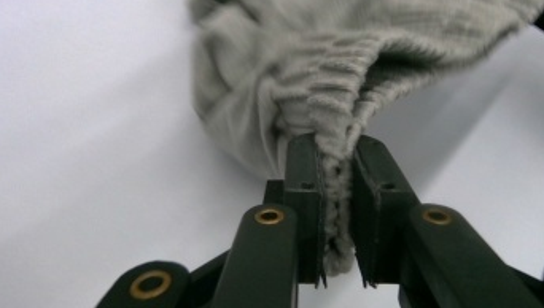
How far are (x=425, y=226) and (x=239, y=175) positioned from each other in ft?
0.575

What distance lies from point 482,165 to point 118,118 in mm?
284

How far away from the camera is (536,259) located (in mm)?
239

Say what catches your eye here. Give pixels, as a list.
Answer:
- grey garment (342,56)

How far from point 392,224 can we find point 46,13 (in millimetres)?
311

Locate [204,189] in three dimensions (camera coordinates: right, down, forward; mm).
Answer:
(-43, 23, 224)

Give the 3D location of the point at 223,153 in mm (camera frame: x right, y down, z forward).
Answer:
(-33, -1, 240)

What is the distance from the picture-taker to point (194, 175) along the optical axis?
0.228m

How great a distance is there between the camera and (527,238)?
0.246 meters

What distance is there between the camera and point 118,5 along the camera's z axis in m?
0.294

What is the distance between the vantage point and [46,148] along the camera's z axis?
0.724 feet

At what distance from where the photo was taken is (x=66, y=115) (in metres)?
0.234

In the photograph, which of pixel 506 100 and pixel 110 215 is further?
pixel 506 100

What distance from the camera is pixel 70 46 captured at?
0.264 metres

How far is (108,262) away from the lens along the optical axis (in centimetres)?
19.4

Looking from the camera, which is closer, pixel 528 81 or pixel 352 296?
pixel 352 296

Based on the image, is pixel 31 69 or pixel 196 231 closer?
pixel 196 231

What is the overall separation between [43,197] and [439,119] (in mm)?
298
